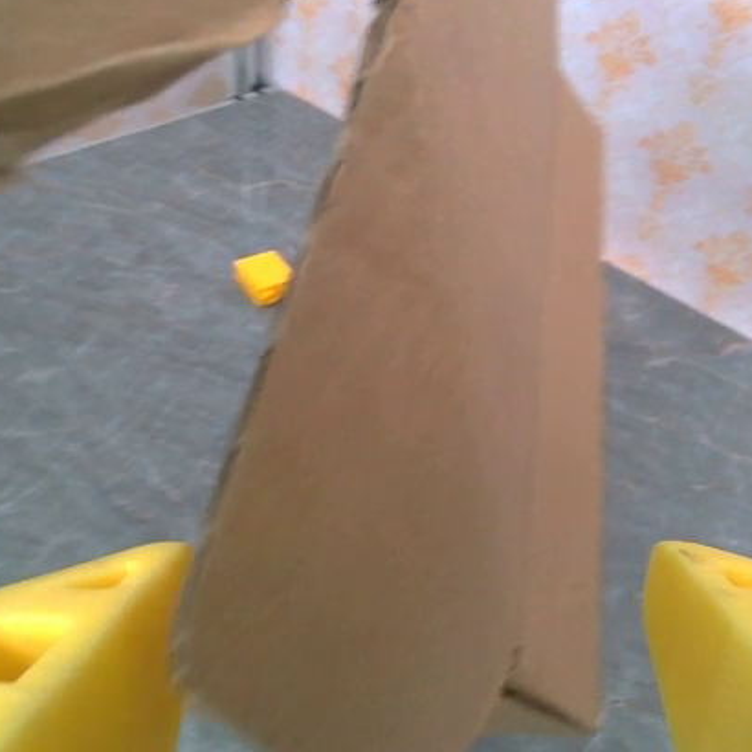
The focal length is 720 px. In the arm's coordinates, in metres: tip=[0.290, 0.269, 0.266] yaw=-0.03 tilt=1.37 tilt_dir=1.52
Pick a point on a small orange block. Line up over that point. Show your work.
Small orange block: at (263, 276)
Where the gripper would land: below the image
Error right in the image ≈ -0.089 m
Error up in the image ≈ 0.368 m
Image right, in the arm's axes = (cos(yaw), sin(yaw)) = (cos(-0.03), sin(-0.03)) = (1.000, -0.030)
Image up, in the arm's axes = (-sin(yaw), cos(yaw)) = (0.030, 1.000)
Move = error right × image right + error up × image up = -0.089 × (1.000, -0.030) + 0.368 × (0.030, 1.000) = (-0.078, 0.371) m
Target = tip + move = (0.290, 0.269) + (-0.078, 0.371) = (0.212, 0.640) m
Distance to move = √((-0.078)² + 0.371²) = 0.379 m
Lined up to begin with (within 0.02 m)? 0.379 ≥ 0.02, so no
